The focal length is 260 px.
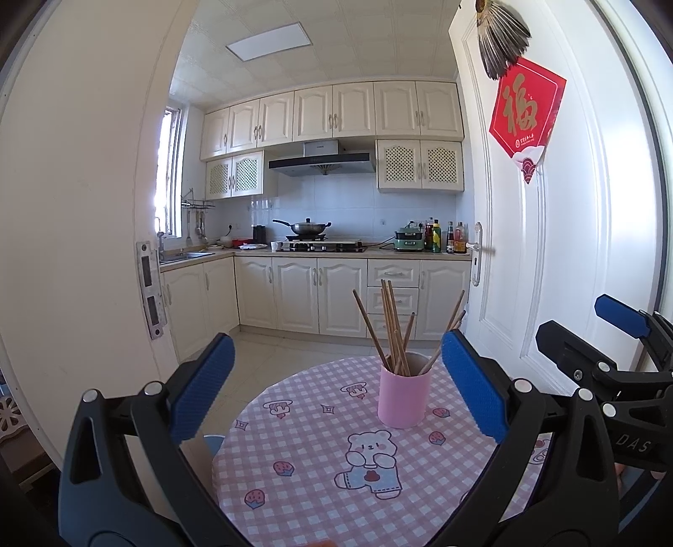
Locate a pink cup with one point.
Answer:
(404, 398)

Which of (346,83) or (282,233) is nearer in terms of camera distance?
(346,83)

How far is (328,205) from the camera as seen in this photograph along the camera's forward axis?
2.499 m

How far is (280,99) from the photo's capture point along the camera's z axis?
2.067 metres

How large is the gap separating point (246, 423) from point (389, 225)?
2.229 m

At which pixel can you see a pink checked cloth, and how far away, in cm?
(311,476), 24.9 cm

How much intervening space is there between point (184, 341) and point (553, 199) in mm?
2086

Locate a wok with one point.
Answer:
[307, 229]

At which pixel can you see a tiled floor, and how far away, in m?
(274, 349), 1.974 m

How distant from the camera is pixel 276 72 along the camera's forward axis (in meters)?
1.730

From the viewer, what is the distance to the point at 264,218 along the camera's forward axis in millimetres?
2661

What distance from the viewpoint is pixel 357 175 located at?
2.398 m

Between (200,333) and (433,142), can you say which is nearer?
(200,333)

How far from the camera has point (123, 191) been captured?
23.5 cm

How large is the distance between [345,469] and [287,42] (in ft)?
6.923

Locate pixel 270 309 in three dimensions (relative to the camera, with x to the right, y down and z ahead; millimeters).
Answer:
(-600, 445, 2212)

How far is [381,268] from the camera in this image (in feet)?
6.414

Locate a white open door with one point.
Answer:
(547, 253)

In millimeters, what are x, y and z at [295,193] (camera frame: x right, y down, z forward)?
(-433, -664, 2557)

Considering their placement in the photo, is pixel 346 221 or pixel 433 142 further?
pixel 346 221

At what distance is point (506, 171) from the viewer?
667 mm

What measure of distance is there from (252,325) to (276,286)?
486 millimetres
